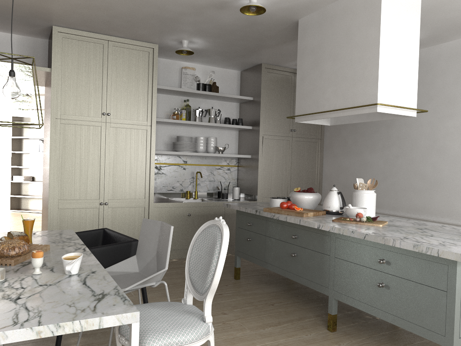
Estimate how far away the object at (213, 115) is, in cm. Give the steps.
Edge pixels: (204, 115), (221, 115)
True size ≈ 21.1 cm
Size in the image = 221 − 204 = 17 px
Focal length ≈ 400 px
Depth = focal length × true size ÷ size in the image = 400 × 21.1 ÷ 17 = 496.5 cm
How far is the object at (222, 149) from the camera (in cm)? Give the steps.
Edge pixels: (215, 148), (229, 145)
True size ≈ 17.6 cm
Size in the image = √((229 − 215)² + (148 − 145)²) = 14 px
Depth = focal length × true size ÷ size in the image = 400 × 17.6 ÷ 14 = 502.9 cm
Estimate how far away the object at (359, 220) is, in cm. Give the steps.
Edge pixels: (337, 219), (372, 219)
True size ≈ 23.8 cm
Size in the image = 372 − 337 = 35 px
Depth = focal length × true size ÷ size in the image = 400 × 23.8 ÷ 35 = 272.0 cm
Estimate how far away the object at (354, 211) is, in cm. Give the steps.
Edge pixels: (344, 209), (366, 214)
True size ≈ 17.2 cm
Size in the image = √((366 − 344)² + (214 − 209)²) = 23 px
Depth = focal length × true size ÷ size in the image = 400 × 17.2 ÷ 23 = 299.1 cm
